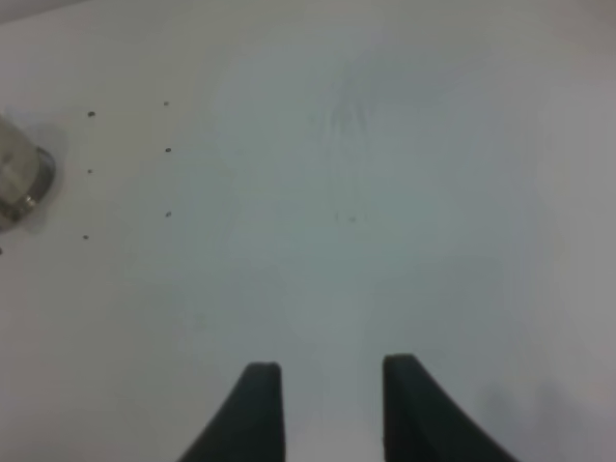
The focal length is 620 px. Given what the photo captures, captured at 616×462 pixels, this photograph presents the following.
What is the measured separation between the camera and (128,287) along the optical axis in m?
0.46

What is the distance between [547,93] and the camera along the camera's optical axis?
49.8cm

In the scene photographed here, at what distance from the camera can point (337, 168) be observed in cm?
49.2

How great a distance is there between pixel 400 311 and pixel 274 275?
9.4 cm

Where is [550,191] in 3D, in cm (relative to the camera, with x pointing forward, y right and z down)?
(44.3, 17.0, -2.8)

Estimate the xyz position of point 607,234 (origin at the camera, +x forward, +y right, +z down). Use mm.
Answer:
(415, 196, 2)

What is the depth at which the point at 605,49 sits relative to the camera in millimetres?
516

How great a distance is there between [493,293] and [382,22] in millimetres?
304

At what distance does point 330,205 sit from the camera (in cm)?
47.1

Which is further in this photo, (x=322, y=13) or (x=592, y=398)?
(x=322, y=13)

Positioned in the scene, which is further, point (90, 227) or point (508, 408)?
point (90, 227)

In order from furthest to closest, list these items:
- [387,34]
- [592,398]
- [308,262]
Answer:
[387,34] > [308,262] > [592,398]

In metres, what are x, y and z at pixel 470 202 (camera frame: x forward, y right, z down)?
(0.450, 0.116, -0.020)

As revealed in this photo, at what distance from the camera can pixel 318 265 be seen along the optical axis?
1.449ft

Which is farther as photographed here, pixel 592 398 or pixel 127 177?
pixel 127 177

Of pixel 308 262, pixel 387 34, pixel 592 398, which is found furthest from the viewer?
pixel 387 34

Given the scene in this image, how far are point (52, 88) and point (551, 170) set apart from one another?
0.46 m

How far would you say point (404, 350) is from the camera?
39.3cm

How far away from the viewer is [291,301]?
42.8 cm

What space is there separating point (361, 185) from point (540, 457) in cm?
22.4

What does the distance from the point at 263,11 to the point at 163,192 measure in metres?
0.24

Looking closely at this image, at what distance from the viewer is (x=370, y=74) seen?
55.0cm

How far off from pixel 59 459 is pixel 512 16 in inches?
19.80
